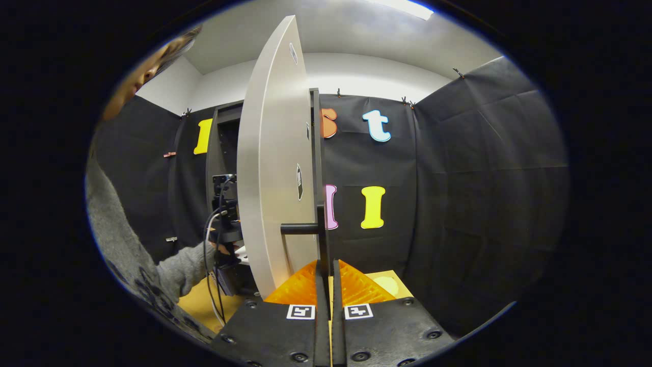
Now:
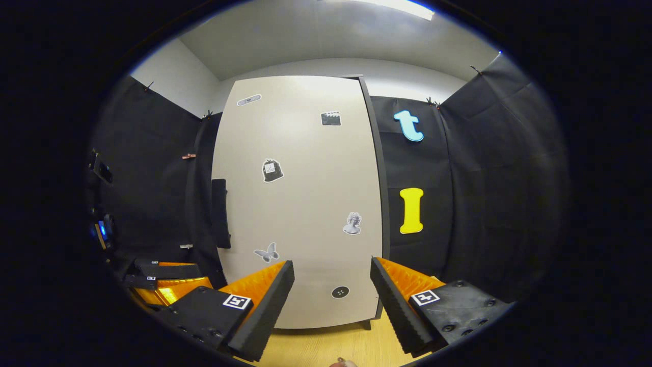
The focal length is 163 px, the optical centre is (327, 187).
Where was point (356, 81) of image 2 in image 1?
[310, 95]
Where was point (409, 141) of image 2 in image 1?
[375, 142]
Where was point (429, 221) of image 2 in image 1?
[390, 218]
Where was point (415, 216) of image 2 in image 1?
[376, 212]
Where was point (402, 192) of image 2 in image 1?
[364, 190]
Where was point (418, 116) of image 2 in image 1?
[389, 116]
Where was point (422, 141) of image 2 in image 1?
[389, 141]
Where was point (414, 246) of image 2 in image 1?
[375, 241]
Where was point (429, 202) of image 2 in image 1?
[391, 200]
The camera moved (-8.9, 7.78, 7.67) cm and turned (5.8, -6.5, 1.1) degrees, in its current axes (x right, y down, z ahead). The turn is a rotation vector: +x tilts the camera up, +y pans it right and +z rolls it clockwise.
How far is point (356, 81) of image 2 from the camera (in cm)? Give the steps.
Same point in image 1: (310, 95)
Lens distortion: too large to triangulate
Estimated depth ≈ 35.4 cm
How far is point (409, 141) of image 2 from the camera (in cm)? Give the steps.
Same point in image 1: (375, 142)
Lens distortion: too large to triangulate
Estimated depth ≈ 85.8 cm
